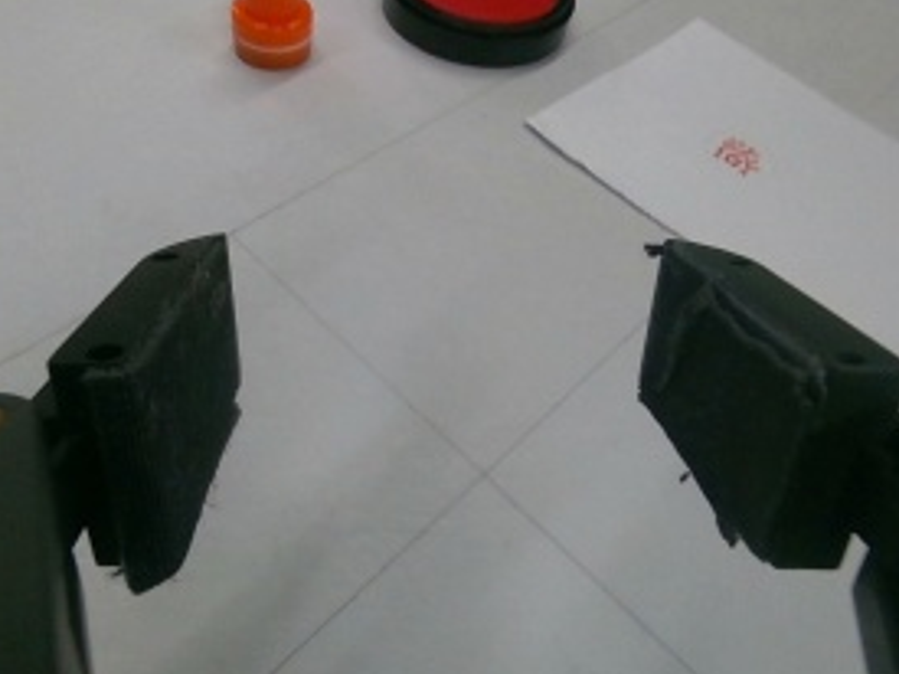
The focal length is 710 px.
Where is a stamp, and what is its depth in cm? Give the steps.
Position in the image: (269, 17)
Endpoints: (233, 16), (312, 16)
Apparent span = 312 - 233 = 79 px
Physical span ≈ 2.4 cm
Distance from the camera = focal length * physical span / apparent span = 710 * 2.4 / 79 = 21.6 cm
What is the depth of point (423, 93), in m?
0.230
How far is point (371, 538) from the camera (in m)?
0.146
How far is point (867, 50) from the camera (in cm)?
27.8
